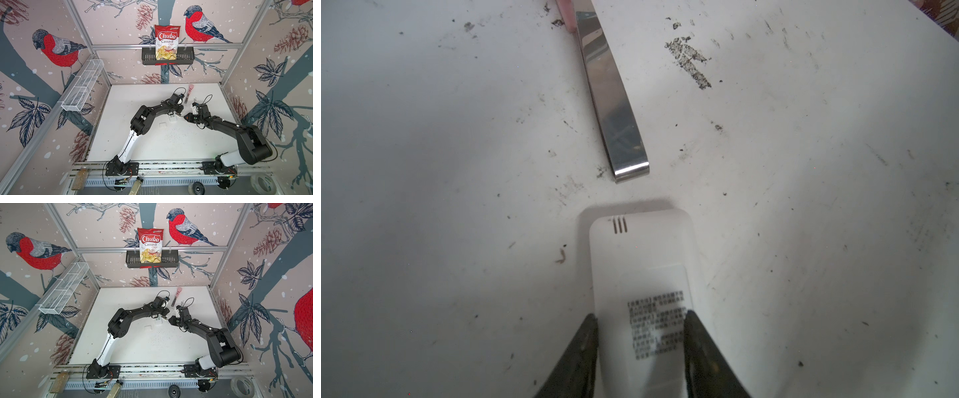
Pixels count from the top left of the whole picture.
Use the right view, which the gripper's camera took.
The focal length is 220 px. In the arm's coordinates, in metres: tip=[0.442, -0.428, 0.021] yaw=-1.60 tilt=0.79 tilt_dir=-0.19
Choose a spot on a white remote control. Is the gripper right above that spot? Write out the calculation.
White remote control: at (640, 262)
Where the gripper would land: (636, 323)
Error right in the picture ≈ 0.001 m
Error up in the picture ≈ 0.023 m
Picture right, in the arm's axes = (cos(yaw), sin(yaw)) = (cos(-1.60), sin(-1.60)) = (-0.029, -1.000)
Picture up, in the arm's axes = (-sin(yaw), cos(yaw)) = (1.000, -0.029)
Move = error right × picture right + error up × picture up = 0.001 × (-0.029, -1.000) + 0.023 × (1.000, -0.029) = (0.023, -0.002) m
New position = tip + move = (0.442, -0.428) + (0.023, -0.002) = (0.465, -0.430) m
Distance to move = √(0.023² + (-0.002)²) = 0.023 m
Lined up (within 0.02 m)? 0.023 ≥ 0.02, so no
